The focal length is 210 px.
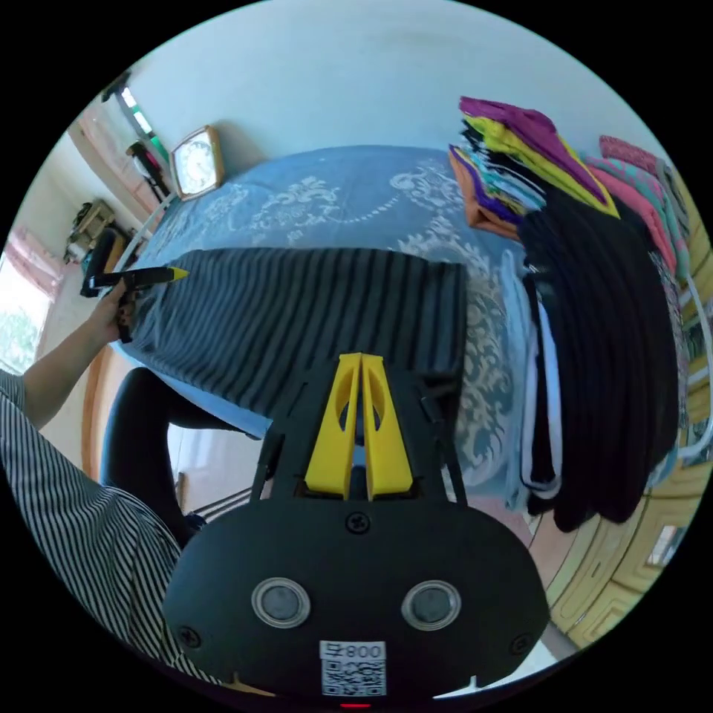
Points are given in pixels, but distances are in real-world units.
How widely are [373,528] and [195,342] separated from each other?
0.52 meters

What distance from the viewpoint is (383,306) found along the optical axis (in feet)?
1.11

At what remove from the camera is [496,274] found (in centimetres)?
35.6

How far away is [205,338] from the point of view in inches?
15.34

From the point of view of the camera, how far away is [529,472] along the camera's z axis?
180 millimetres

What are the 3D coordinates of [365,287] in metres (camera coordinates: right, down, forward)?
(0.010, -0.131, 0.346)

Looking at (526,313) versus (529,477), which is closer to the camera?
(529,477)

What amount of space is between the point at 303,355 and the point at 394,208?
0.44 metres

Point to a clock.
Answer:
[197, 160]

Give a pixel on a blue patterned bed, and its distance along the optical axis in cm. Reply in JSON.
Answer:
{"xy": [334, 194], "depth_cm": 50.9}

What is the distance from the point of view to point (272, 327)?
36.3 centimetres

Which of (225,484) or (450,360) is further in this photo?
(225,484)

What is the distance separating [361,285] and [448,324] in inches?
6.31

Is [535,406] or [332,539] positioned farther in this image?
[535,406]

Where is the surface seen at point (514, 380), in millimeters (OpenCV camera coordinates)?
(250, 29, 284)

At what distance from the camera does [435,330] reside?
0.31 meters

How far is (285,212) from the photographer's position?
1.697 feet

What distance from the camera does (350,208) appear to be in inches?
18.67

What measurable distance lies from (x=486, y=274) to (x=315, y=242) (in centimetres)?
39.1

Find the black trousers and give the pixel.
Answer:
(142, 431)
